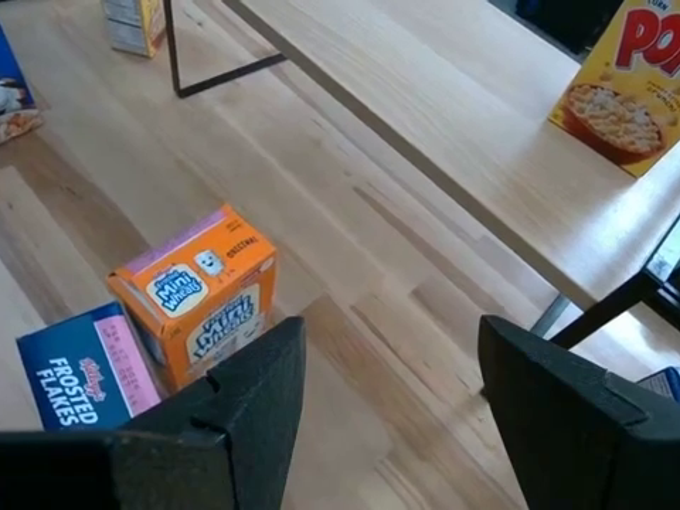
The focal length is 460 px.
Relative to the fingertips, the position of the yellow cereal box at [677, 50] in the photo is higher.
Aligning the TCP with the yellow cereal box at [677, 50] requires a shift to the right.
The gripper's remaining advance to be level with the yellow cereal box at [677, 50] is 0.171 meters.
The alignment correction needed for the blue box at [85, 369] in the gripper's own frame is 0.120 meters left and 0.052 meters down.
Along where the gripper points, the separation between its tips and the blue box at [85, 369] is 0.061 meters.
